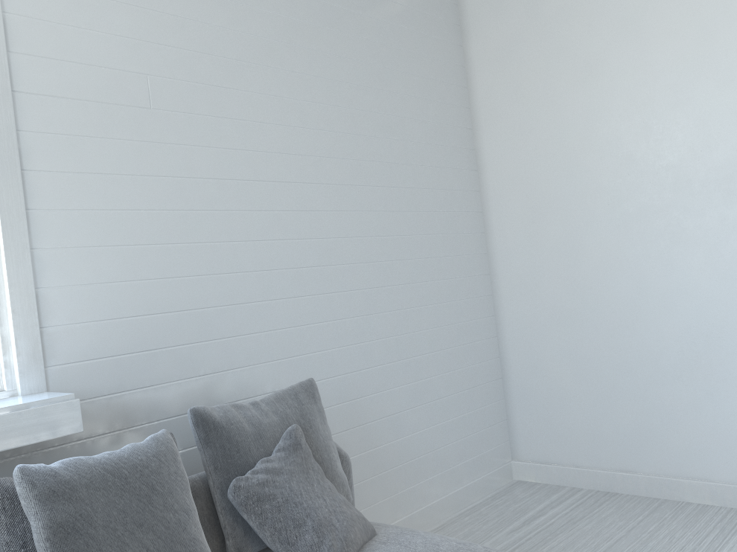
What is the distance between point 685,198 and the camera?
375 centimetres

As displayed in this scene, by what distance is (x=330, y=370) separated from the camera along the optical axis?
3.49 m

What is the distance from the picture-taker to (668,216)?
3817 millimetres

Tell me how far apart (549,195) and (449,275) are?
84 cm

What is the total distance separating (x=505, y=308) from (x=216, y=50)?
257 centimetres

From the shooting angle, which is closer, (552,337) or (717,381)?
(717,381)

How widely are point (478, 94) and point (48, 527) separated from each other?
3806mm

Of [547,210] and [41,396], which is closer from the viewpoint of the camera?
[41,396]

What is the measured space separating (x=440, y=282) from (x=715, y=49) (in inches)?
79.5

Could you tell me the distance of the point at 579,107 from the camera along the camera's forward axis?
13.6 feet

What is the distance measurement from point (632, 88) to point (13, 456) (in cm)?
367

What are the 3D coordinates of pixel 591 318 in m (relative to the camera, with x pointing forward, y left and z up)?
(4.18, -1.42, -0.27)

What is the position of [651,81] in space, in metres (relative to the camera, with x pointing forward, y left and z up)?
(3.83, -1.64, 1.13)

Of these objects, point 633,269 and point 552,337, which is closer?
point 633,269

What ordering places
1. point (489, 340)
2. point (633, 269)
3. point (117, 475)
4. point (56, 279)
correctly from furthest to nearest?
point (489, 340) > point (633, 269) > point (56, 279) > point (117, 475)

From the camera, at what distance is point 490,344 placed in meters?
4.60

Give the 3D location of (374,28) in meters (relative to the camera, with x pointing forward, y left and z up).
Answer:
(4.02, -0.03, 1.50)

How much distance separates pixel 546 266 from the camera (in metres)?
4.37

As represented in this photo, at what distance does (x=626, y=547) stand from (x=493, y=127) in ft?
9.02

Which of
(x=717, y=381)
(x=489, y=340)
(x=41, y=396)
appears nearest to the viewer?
(x=41, y=396)

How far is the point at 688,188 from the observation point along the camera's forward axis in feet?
12.2

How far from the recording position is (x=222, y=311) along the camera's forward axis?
9.99 ft

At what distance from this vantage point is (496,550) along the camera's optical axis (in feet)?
7.69
